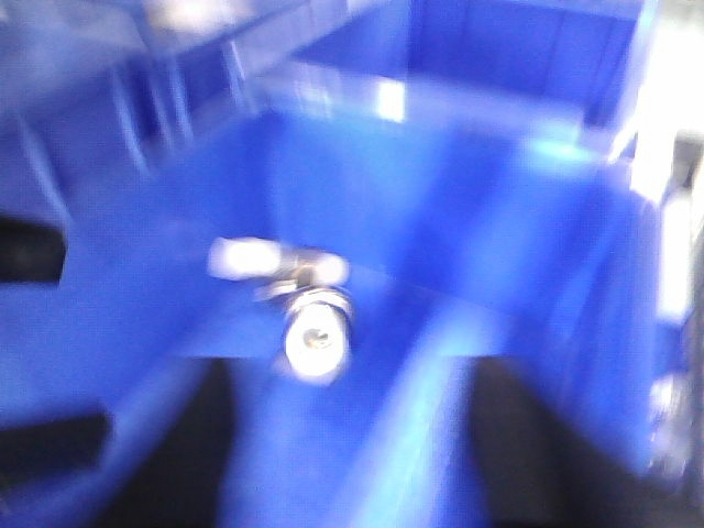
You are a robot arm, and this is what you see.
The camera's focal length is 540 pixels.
Compute the depth of the similar valve at (303, 303) in camera coordinates. In m, please. 0.466 m
Depth estimate for the blue box at (495, 220), please. In m, please. 0.446 m
The spot at pixel (210, 354): less than 0.88 m from camera? (yes/no) yes
distance from camera to the spot at pixel (125, 367), in m? 0.399 m
Estimate the camera's range to the spot at pixel (386, 221). In m, please. 0.494 m
depth of the spot at pixel (268, 201)
In m, please. 0.526 m
Give me the depth of the spot at pixel (304, 426). In m, please. 0.403 m
Find the depth of the spot at pixel (510, 212). In m, please. 0.436 m
